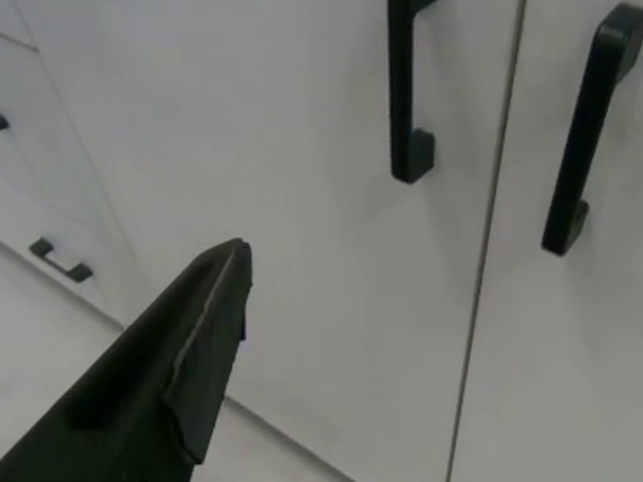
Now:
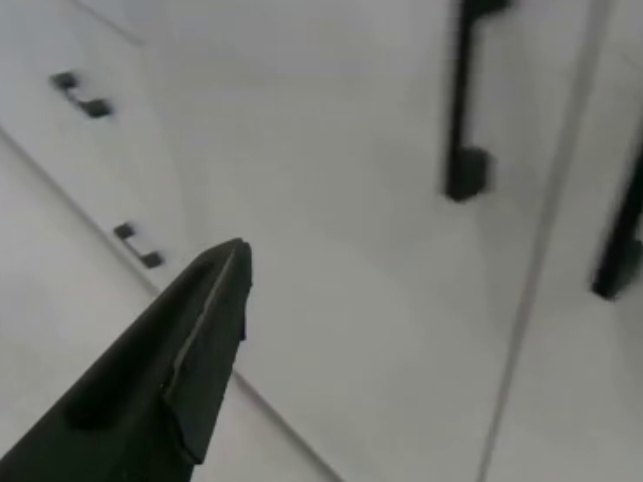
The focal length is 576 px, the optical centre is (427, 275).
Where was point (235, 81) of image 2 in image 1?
[155, 84]
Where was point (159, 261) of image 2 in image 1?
[88, 273]
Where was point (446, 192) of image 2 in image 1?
[393, 174]
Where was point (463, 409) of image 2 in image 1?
[433, 371]
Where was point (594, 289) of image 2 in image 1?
[545, 245]
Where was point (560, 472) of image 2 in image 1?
[530, 412]
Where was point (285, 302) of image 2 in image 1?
hidden
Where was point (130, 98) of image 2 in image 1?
[31, 108]
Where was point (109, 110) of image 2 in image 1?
[6, 123]
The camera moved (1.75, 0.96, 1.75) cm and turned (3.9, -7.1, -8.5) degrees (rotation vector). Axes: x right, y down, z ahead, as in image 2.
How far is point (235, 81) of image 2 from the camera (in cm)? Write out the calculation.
Same point in image 1: (155, 84)
Lens distortion: small
With the camera's turn undone = (155, 84) rotated by (-3.9, 7.1, 8.5) degrees = (268, 104)
Parallax in x = 268 - 235 = 33 px
Pixels from centre = 268 - 427 = -159 px
Depth = (focal length × move right - pixels from centre × move ahead) / parallax = (576 × 1.75 - (-159) × 1.75) / 33 = (1008 - (-278.25)) / 33 = 1286.25 / 33 = 39.0 cm
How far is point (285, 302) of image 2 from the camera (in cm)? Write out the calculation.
Same point in image 1: hidden, so can't triangulate
Estimated depth ≈ 51.5 cm
